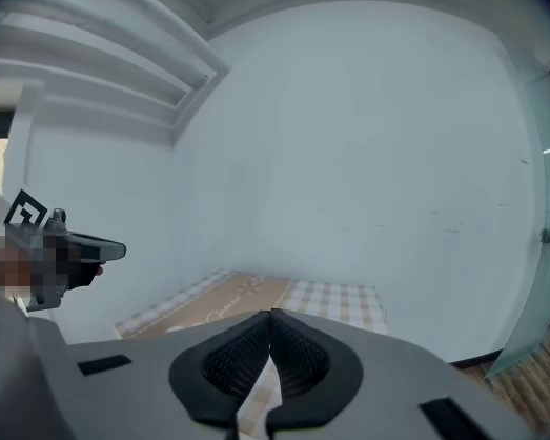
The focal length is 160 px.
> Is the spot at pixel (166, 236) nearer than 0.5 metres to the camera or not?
no
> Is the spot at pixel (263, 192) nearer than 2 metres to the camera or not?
yes
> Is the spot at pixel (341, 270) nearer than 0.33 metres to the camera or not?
no
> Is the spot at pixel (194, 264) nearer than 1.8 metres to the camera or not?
yes
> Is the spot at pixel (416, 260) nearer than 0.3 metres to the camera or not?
no
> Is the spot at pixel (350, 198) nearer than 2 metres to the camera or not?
yes
